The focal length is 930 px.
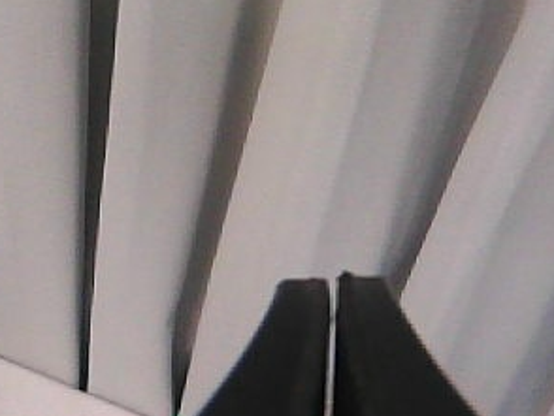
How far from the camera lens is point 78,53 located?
594 millimetres

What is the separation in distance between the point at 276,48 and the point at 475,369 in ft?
0.841

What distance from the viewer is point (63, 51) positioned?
58.6 centimetres

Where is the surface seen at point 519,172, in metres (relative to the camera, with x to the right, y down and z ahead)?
(0.133, -0.019, 0.503)

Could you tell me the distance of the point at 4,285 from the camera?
0.726m

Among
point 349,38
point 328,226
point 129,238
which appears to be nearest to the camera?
point 349,38

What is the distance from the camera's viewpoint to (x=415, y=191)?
577mm

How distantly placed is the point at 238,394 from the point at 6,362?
0.741 metres

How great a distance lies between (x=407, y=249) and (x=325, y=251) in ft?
0.206

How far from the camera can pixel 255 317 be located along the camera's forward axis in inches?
25.23

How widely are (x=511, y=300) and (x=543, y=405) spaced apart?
10.1cm

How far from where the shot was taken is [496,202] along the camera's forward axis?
51.5 cm

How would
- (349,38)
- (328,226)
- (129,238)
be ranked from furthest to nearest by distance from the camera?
(129,238) → (328,226) → (349,38)

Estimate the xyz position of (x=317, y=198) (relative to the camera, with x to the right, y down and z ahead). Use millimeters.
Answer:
(24, -6, 553)

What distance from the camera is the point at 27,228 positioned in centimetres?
67.6

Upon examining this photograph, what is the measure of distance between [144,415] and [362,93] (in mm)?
378

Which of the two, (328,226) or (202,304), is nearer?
(328,226)

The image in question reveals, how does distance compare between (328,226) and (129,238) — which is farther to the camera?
(129,238)

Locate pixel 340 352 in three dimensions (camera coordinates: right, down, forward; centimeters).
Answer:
(0.7, 1.5, 9.8)

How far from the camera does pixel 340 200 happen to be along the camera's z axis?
0.556 meters

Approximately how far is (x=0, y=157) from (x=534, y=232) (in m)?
0.353

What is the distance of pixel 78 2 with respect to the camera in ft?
1.881
